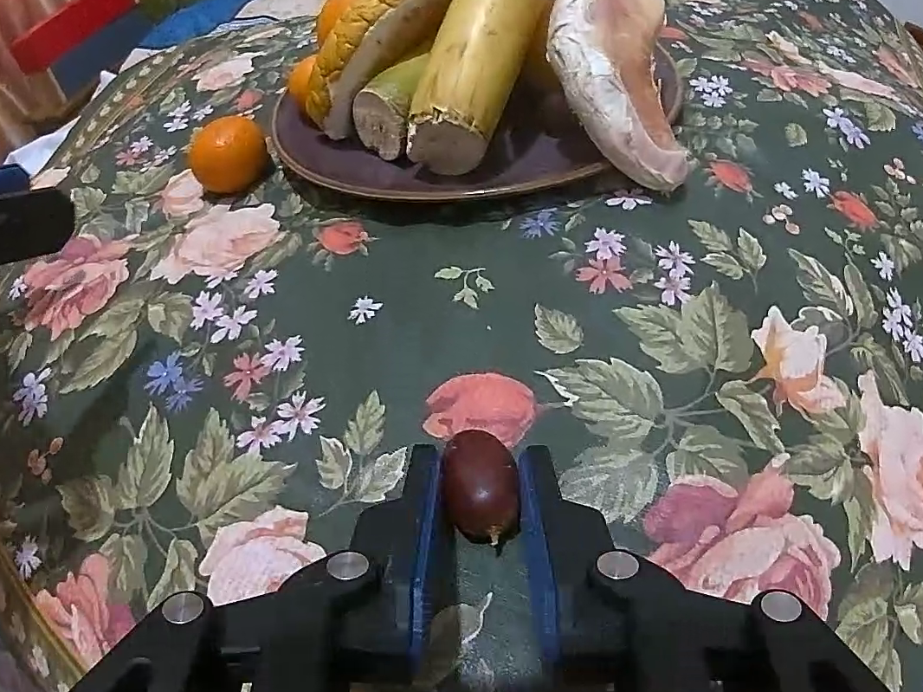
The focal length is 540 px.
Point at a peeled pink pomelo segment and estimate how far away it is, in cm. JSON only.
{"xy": [607, 20], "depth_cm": 17.2}
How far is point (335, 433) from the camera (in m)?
0.136
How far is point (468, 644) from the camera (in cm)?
9.9
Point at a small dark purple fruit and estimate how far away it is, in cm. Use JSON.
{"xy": [477, 465], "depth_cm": 11.4}
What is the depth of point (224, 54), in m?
0.312
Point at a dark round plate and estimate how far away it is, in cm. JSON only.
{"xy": [539, 149], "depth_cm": 21.0}
